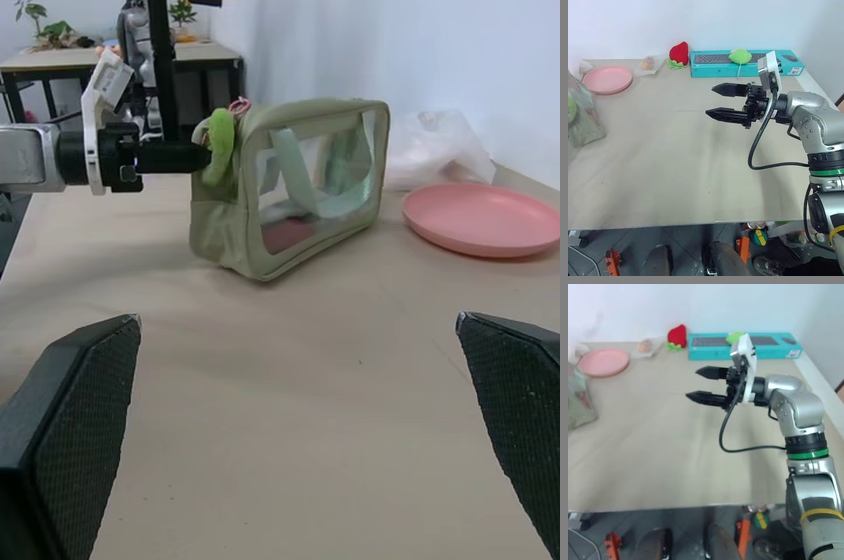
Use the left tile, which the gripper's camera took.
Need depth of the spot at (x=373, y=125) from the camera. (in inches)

21.0

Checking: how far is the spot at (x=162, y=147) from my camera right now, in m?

0.412

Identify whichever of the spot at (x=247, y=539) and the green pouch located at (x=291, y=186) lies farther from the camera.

green pouch located at (x=291, y=186)

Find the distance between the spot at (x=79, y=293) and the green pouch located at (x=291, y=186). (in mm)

239

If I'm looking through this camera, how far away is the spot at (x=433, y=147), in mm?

717

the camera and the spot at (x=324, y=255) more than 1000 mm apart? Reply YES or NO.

NO

